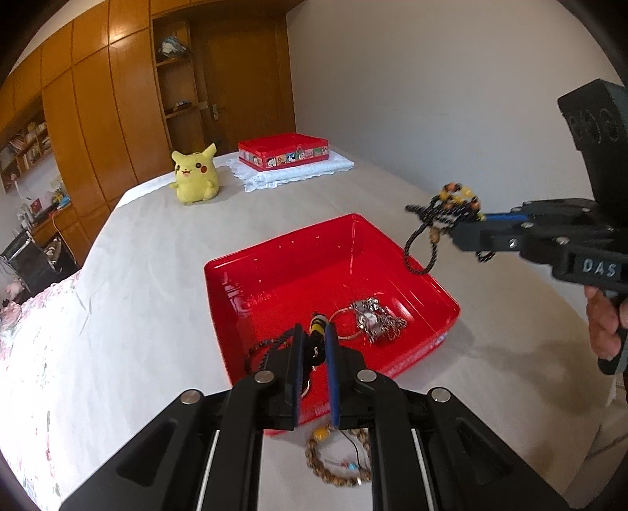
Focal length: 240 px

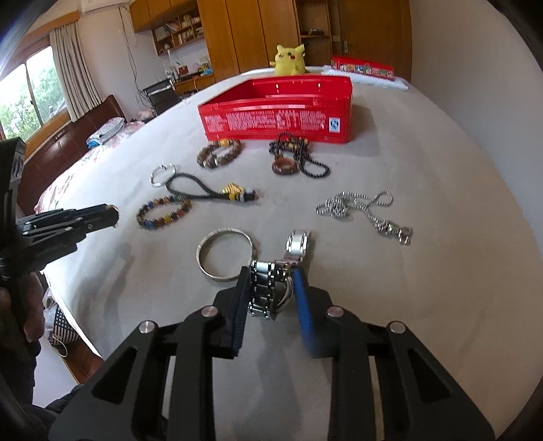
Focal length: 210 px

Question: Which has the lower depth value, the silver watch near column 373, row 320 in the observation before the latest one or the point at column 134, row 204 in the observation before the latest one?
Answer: The silver watch near column 373, row 320 in the observation before the latest one is closer.

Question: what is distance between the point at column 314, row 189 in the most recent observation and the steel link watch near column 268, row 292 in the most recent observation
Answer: Somewhere around 0.128 m.

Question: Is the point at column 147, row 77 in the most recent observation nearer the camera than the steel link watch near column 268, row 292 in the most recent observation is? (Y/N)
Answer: N

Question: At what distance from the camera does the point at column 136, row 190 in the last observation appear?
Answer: Around 0.266 m.

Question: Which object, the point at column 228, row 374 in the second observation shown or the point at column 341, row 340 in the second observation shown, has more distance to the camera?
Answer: Looks like the point at column 228, row 374 in the second observation shown.

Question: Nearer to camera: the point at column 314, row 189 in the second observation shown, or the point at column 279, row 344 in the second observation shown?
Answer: That would be the point at column 279, row 344 in the second observation shown.

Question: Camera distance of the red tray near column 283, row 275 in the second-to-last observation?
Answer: 0.371 m or so.

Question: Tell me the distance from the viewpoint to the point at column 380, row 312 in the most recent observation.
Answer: 0.120 m, roughly.

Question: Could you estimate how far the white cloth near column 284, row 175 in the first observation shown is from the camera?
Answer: Somewhere near 0.639 m.

